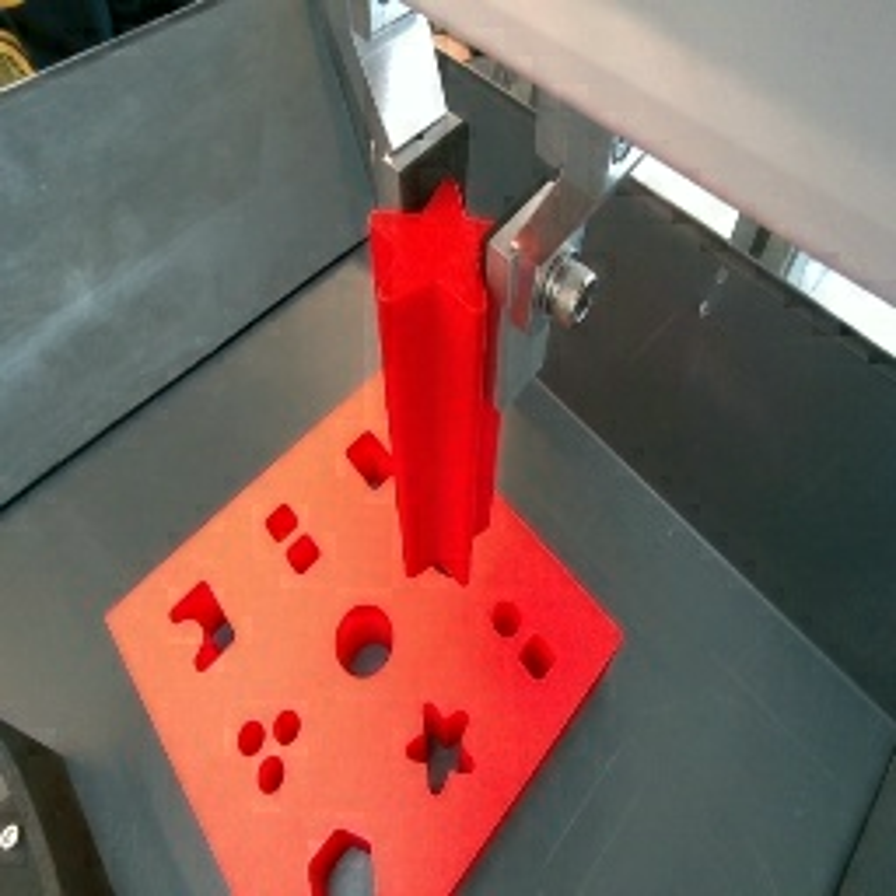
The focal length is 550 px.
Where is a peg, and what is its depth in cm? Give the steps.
Position in the image: (439, 386)
Opposite edges: (387, 385), (492, 379)
Apparent size = √((492 − 387)² + (385 − 379)²) = 105 px
Physical size ≈ 2.6 cm
Distance = focal length × physical size / apparent size = 550 × 2.6 / 105 = 13.6 cm
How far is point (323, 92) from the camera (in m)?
0.524
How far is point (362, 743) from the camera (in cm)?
30.6
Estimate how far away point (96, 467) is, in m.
0.448
